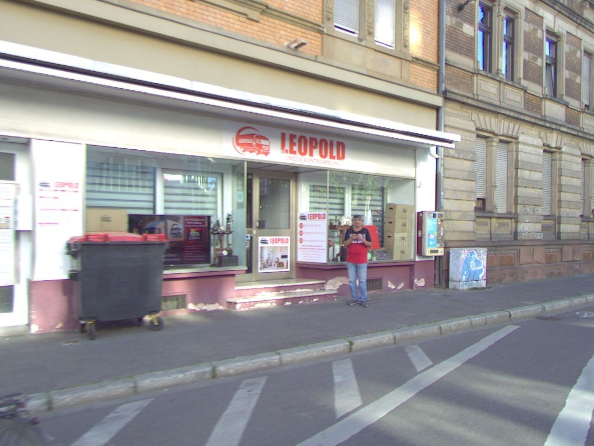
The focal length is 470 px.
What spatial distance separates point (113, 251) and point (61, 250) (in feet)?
2.84

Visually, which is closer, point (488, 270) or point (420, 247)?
point (420, 247)

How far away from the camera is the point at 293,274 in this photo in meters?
9.99

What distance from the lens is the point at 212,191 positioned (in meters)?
9.07

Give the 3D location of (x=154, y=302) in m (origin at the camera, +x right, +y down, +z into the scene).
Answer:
(-2.01, 1.07, 6.58)

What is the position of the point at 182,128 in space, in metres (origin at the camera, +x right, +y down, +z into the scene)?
(-1.87, -1.48, 7.66)

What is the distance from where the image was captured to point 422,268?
1119cm

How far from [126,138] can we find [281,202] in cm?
420

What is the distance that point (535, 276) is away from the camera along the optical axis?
13.9 m

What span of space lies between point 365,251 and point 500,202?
22.3 ft

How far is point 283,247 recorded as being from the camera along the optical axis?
986 centimetres

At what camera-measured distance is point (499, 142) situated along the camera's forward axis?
43.9ft

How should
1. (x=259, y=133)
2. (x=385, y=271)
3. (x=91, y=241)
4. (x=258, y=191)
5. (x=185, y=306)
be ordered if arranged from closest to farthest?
(x=91, y=241), (x=185, y=306), (x=259, y=133), (x=258, y=191), (x=385, y=271)

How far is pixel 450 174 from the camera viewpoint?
1184 centimetres

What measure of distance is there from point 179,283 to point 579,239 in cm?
1414

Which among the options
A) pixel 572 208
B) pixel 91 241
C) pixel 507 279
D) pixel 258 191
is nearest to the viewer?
pixel 91 241

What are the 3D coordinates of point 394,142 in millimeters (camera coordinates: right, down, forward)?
(2223, -1746, 10599)

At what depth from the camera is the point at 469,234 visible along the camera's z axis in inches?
484

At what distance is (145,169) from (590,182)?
16.1 metres

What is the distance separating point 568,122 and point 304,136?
1074 centimetres

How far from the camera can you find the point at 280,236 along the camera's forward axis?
32.3 feet

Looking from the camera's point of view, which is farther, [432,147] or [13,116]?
[432,147]
